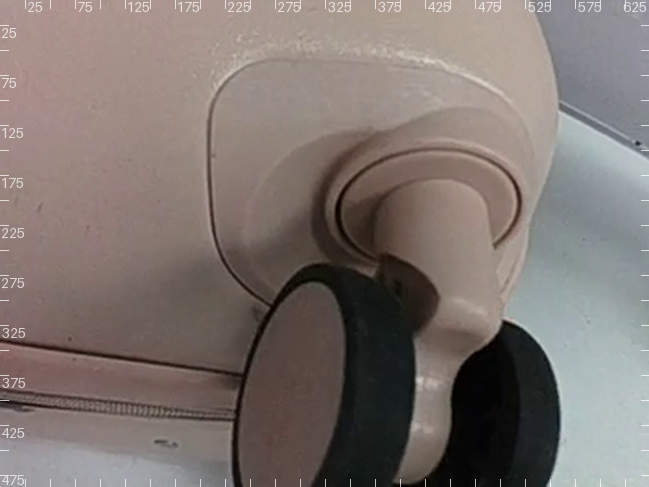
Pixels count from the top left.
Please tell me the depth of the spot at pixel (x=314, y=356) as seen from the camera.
It's roughly 11.8 centimeters from the lens.
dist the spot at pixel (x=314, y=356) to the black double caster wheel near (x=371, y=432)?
Close to 1.9 centimeters.
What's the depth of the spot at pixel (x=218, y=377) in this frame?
Looks like 17.8 centimeters.
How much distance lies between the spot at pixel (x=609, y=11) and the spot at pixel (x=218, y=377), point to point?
It comes to 40.5 centimeters.
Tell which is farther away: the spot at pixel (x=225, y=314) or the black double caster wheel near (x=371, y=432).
Farther: the spot at pixel (x=225, y=314)
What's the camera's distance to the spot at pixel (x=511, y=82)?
13.5 centimeters from the camera.
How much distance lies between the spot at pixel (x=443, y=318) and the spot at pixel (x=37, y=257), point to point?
Close to 10.1 centimeters.
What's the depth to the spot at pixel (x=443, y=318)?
Somewhere near 11.6 centimeters.
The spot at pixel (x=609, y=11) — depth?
Estimated at 42.0 centimeters.
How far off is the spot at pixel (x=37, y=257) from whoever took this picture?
Roughly 14.9 centimeters.
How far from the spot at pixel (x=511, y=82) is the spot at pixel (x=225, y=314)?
My estimate is 9.2 centimeters.
